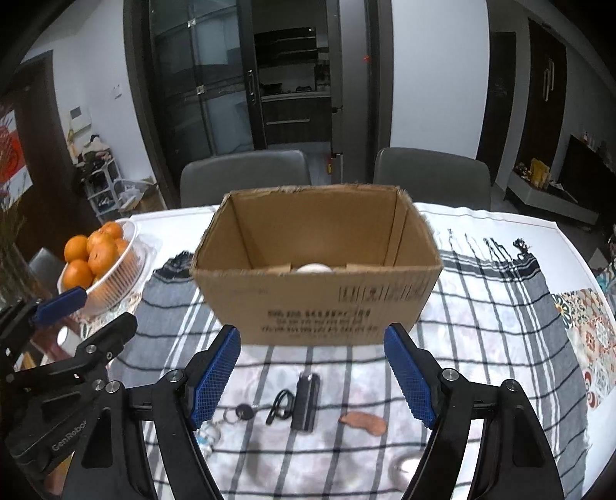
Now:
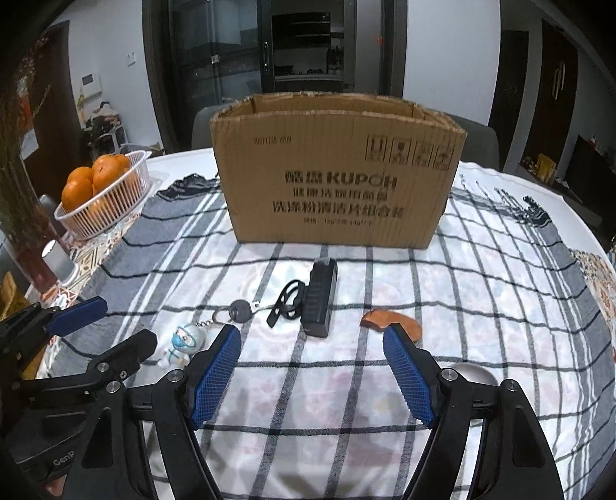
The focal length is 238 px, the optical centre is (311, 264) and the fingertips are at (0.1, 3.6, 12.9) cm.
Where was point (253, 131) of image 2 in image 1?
[232, 286]
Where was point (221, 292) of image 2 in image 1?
[227, 394]
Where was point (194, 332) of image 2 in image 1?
[213, 433]
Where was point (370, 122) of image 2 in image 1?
[342, 279]
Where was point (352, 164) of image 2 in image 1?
[327, 305]
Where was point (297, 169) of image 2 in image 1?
[278, 309]
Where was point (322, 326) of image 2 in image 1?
[307, 426]
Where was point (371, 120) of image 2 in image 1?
[343, 277]
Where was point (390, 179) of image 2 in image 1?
[364, 311]
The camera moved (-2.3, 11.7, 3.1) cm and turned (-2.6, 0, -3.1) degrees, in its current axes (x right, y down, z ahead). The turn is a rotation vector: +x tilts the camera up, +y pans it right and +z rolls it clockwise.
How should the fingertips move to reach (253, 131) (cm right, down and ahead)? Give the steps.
In image 1: (232, 286)
Lens distortion: too large to triangulate
Depth ≈ 17.2 cm
Right of the camera ≈ -4.9 cm
Down from the camera ≈ -11.2 cm
Offset = (right, down, depth) − fingertips = (-4.9, -11.2, 17.2) − (0.1, 3.6, 12.9) = (-5.0, -14.8, 4.3) cm
Would closing now pinch that exact spot? no
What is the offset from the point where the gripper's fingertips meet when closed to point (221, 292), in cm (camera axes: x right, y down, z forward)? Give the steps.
In image 1: (227, 394)
Lens distortion: too large to triangulate
Depth ≈ 22.8 cm
Right of the camera ≈ -9.1 cm
Down from the camera ≈ 2.8 cm
Offset = (right, down, depth) − fingertips = (-9.1, 2.8, 22.8) − (0.1, 3.6, 12.9) = (-9.2, -0.8, 9.9) cm
Would closing now pinch that exact spot? no
